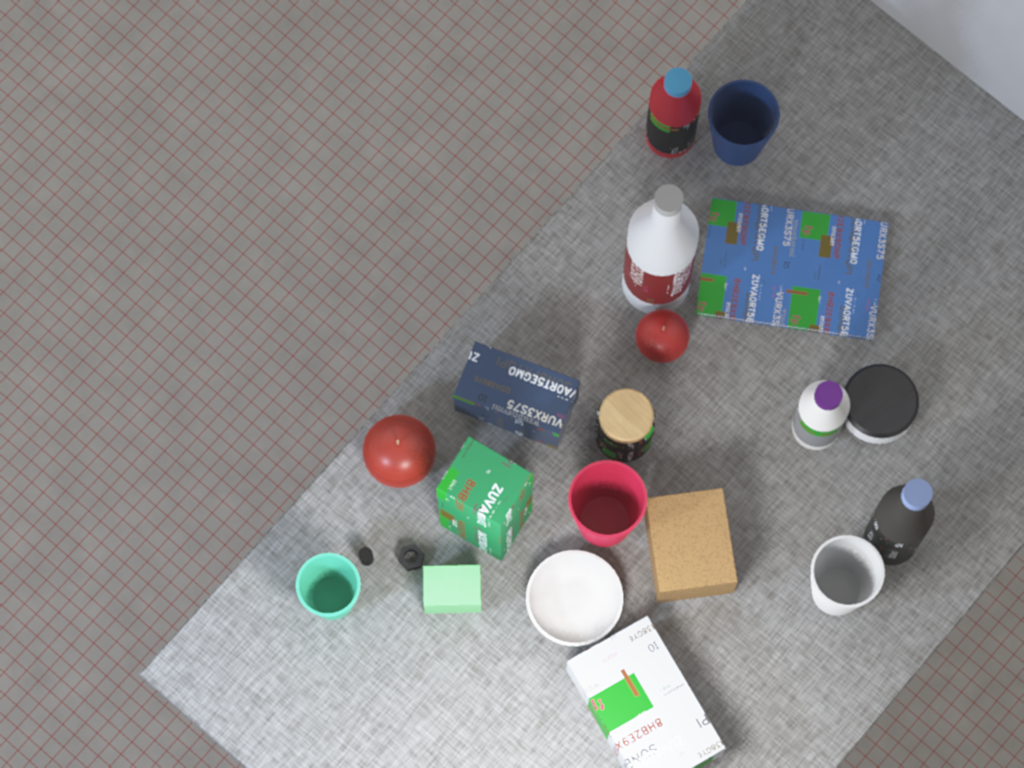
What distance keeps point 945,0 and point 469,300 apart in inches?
42.40

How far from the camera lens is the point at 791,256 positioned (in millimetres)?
3358

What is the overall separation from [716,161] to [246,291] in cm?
100.0

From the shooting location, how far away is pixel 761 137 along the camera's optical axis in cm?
338.9

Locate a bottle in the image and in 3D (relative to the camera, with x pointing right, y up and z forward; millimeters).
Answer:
(673, 114), at (177, 296, 3271)

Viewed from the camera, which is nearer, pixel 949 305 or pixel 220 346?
pixel 949 305

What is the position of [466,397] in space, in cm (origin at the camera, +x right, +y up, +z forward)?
(-5.0, -1.5, 325.1)

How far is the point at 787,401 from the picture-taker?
130.91 inches

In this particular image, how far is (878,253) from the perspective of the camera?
3359 millimetres

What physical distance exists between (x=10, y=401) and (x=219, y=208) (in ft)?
1.311

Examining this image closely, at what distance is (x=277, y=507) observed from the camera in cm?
410.4

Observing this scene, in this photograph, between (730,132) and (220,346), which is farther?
(220,346)

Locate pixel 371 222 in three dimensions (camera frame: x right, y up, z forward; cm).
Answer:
(-19.8, 22.8, 420.8)

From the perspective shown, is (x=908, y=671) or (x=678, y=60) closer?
(x=908, y=671)

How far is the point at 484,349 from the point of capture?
326.5 centimetres

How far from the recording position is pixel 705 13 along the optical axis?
4288mm

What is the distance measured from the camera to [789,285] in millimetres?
3349

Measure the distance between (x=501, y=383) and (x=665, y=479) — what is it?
0.708ft
